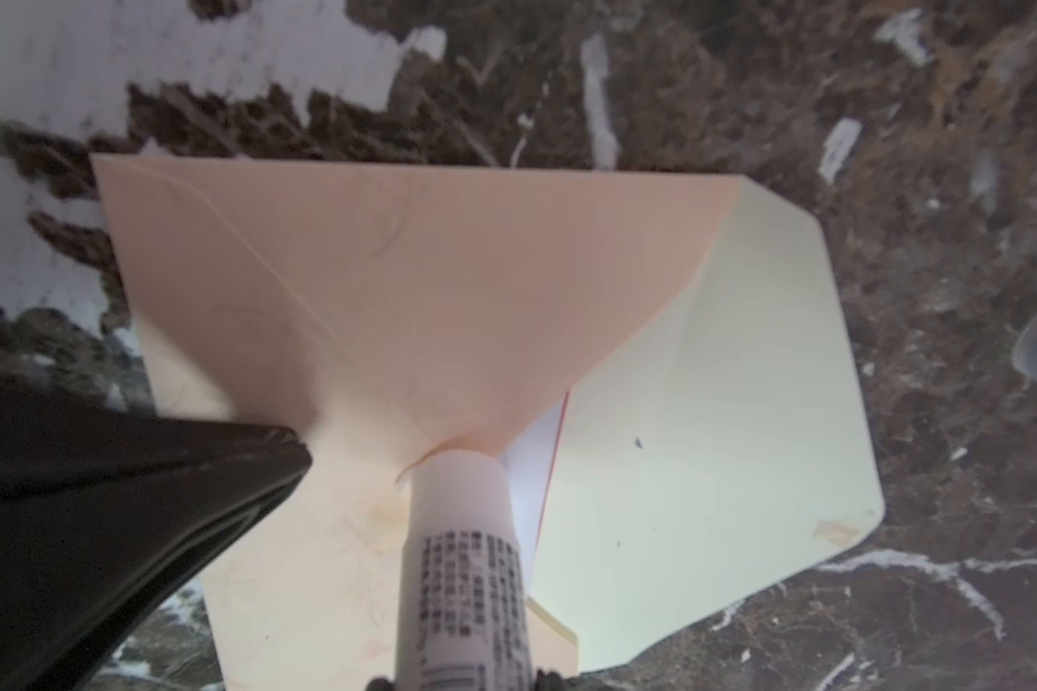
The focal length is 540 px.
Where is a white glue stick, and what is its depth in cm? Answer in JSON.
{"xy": [464, 687], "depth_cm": 8.3}
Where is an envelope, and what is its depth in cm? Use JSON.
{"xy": [385, 310], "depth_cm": 10.4}
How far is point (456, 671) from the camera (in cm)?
8.5
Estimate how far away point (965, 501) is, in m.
0.181
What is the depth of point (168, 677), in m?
0.147
